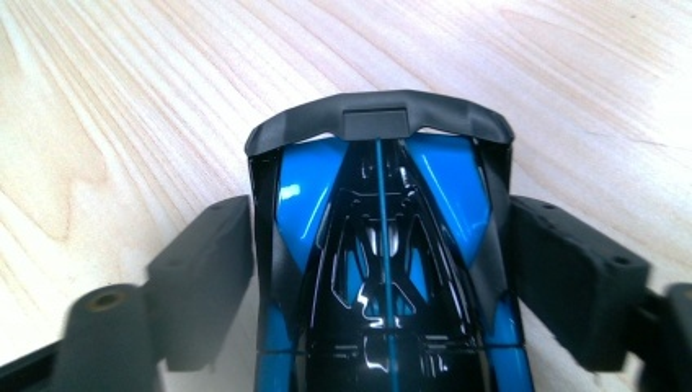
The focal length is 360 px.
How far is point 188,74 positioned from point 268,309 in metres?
0.11

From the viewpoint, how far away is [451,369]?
68mm

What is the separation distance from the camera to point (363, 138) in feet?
0.28

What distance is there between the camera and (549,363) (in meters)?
0.10

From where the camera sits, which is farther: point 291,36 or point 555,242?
point 291,36

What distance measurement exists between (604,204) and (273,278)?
10.7 cm

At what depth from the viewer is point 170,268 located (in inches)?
2.44

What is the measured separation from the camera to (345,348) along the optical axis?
65 millimetres

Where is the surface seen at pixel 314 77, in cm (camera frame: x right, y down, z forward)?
(-1.2, -4.7, 14.1)

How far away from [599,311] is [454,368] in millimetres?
28

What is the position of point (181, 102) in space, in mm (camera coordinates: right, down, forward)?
(-65, -38, 141)

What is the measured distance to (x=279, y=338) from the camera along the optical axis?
0.07 meters

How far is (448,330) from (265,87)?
0.11 metres

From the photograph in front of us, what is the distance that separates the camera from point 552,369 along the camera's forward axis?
0.320 ft

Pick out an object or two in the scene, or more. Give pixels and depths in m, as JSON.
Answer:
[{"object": "blue-and-black toy car", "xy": [379, 245], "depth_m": 0.073}]

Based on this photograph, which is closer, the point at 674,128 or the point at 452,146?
the point at 452,146

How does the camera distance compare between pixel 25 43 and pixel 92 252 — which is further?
pixel 25 43

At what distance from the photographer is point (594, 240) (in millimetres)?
67
